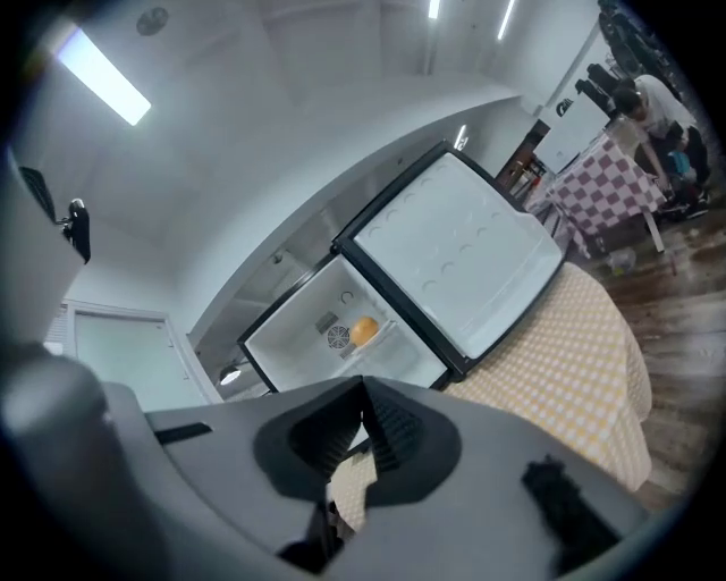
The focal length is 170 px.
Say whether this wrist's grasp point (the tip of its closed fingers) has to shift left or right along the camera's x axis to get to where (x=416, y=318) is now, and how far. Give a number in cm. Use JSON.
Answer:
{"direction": "right", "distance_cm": 11.6}

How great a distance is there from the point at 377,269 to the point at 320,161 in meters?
1.729

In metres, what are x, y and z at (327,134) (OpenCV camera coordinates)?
(-0.440, -1.820, 1.587)

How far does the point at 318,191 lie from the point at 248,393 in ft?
18.927

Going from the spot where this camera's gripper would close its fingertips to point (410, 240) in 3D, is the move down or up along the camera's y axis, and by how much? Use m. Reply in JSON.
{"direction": "up", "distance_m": 0.161}

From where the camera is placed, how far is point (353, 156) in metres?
1.445

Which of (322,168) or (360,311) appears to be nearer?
(360,311)

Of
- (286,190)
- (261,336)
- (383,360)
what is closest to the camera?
(261,336)

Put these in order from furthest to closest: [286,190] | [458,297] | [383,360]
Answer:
[286,190], [383,360], [458,297]

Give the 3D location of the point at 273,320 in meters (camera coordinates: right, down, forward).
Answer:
(-0.248, 0.086, 0.432)

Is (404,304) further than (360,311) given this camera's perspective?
No

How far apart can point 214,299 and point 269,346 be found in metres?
1.312

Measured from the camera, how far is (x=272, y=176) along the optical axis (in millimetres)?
1500

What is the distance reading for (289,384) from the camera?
0.440 metres

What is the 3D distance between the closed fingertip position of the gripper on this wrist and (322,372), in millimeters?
555

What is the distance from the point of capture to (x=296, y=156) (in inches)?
60.61

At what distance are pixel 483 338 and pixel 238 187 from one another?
2.411 metres

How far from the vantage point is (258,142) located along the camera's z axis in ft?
5.277

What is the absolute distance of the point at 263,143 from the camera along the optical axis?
161.0 centimetres

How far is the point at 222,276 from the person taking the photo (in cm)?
128.2

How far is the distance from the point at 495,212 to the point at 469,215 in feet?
0.214

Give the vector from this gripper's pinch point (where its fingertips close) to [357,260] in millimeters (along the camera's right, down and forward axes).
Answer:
(-8, -118, 276)

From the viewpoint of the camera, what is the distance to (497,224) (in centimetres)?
31.5

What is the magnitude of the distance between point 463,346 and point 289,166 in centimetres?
211.1

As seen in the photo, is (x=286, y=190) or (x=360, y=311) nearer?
(x=360, y=311)

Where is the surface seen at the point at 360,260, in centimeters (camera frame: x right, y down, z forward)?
(-1.0, -6.5, 38.0)

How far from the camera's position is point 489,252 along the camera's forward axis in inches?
12.66
